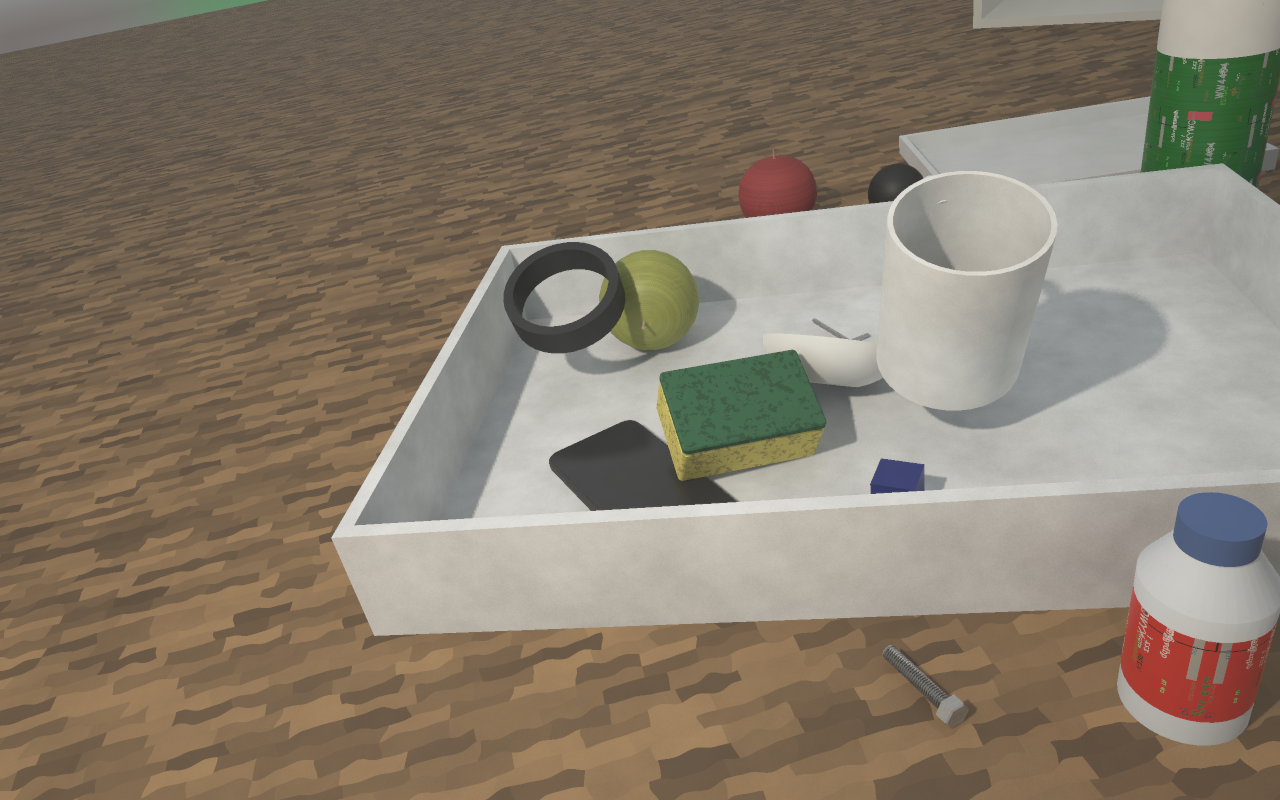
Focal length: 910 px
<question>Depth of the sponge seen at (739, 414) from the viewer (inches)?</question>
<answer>about 22.6 in</answer>
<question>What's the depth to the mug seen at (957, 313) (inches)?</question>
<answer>about 19.7 in</answer>
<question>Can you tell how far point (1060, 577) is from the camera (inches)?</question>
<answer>about 17.9 in</answer>
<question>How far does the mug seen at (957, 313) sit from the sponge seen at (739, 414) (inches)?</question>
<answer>about 5.7 in</answer>
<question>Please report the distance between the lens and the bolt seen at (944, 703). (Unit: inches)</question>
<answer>about 16.3 in</answer>
